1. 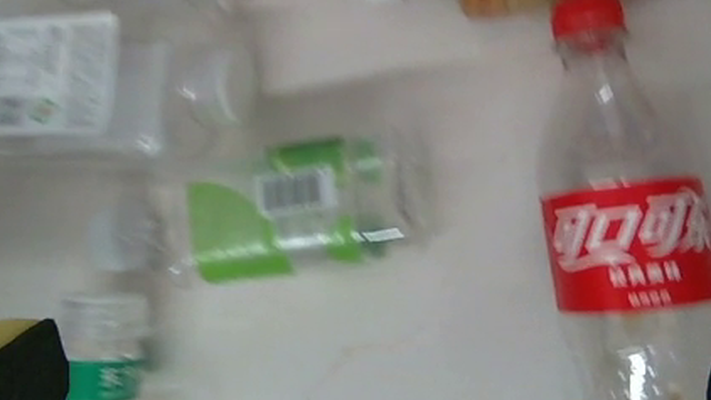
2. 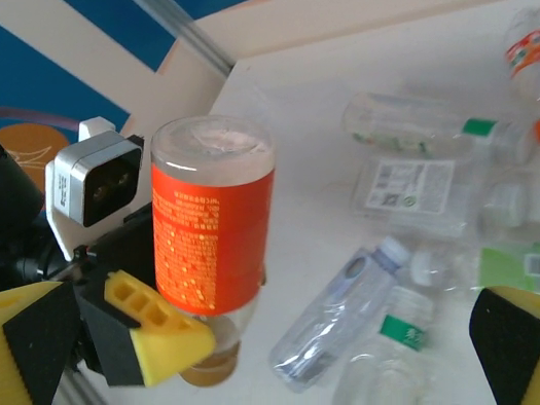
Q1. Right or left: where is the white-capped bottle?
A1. Right.

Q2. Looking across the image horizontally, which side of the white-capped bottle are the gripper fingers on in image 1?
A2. Right.

